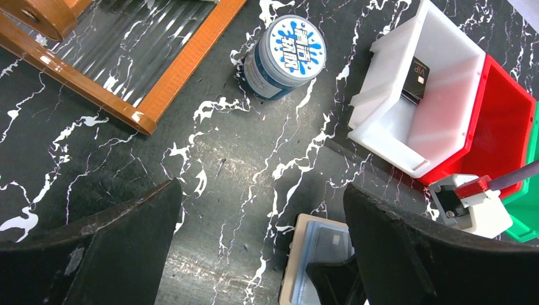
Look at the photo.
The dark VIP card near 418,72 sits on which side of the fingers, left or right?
Right.

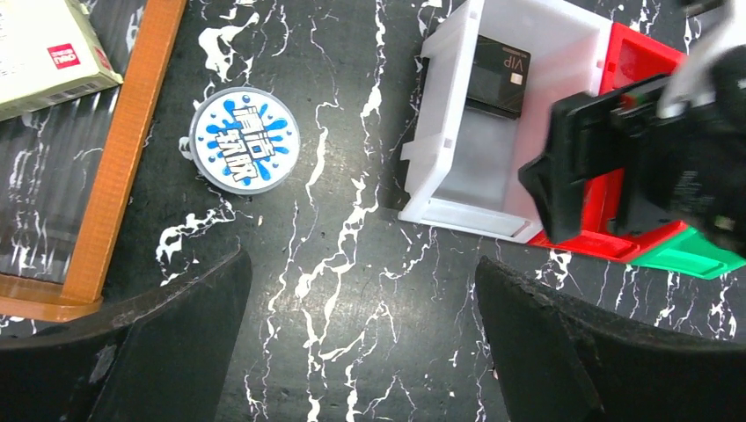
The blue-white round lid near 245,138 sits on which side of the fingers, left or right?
Left.

